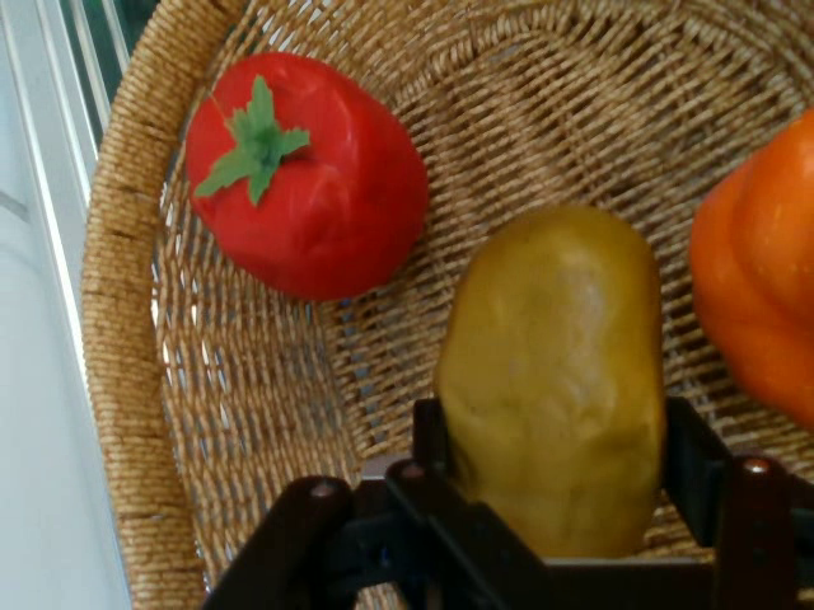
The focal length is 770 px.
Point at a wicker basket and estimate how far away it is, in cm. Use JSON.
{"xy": [122, 383], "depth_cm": 24.1}
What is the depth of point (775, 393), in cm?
16.9
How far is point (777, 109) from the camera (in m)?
0.216
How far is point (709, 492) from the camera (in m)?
0.145
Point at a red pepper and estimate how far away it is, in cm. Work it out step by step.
Pixel: (305, 178)
Endpoints: (203, 103), (406, 255)
Size in pixels = √((406 - 203)² + (255 - 103)²) = 254 px
Real size ≈ 7.7 cm
Depth = focal length · real size / size in pixels = 770 · 7.7 / 254 = 23.3 cm
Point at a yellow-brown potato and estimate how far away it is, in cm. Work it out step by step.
Pixel: (556, 374)
Endpoints: (435, 388), (662, 377)
Size in pixels = √((662 - 435)² + (388 - 377)²) = 227 px
Real size ≈ 4.9 cm
Depth = focal length · real size / size in pixels = 770 · 4.9 / 227 = 16.6 cm
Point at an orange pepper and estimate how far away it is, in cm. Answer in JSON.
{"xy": [763, 292], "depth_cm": 16.0}
